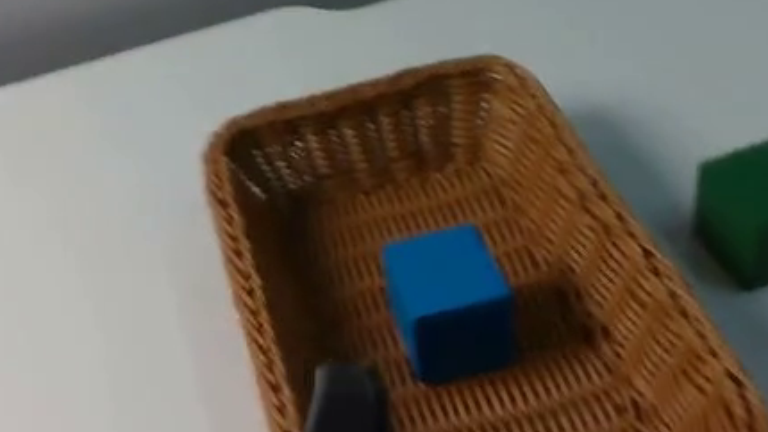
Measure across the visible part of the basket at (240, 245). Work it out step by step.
Physical size ≈ 19.8 cm
Opposite edges: (253, 372), (670, 265)
Size in pixels = sqrt((670 - 253)^2 + (372 - 265)^2) = 431 px
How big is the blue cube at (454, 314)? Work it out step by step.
Physical size ≈ 7.2 cm
Opposite edges: (434, 231), (470, 375)
Size in pixels = sqrt((470 - 434)^2 + (375 - 231)^2) = 148 px
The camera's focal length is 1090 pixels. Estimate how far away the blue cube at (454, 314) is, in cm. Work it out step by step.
Depth = focal length * physical size / size in pixels = 1090 * 7.2 / 148 = 53.0 cm
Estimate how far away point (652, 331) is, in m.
0.504
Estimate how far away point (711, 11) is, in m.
0.748
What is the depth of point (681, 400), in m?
0.483
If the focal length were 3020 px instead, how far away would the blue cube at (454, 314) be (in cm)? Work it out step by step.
Depth = focal length * physical size / size in pixels = 3020 * 7.2 / 148 = 146.9 cm
